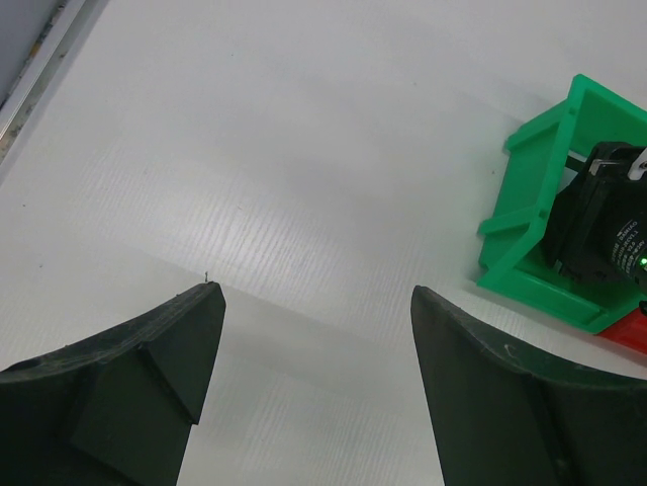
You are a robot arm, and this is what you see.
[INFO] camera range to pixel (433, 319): 11 cm.
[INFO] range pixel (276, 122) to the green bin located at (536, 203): 21 cm.
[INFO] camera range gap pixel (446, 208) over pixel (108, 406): 29 cm.
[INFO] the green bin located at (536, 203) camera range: 28 cm.
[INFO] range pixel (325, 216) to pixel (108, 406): 27 cm.
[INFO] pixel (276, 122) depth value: 34 cm.
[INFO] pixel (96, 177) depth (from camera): 30 cm.
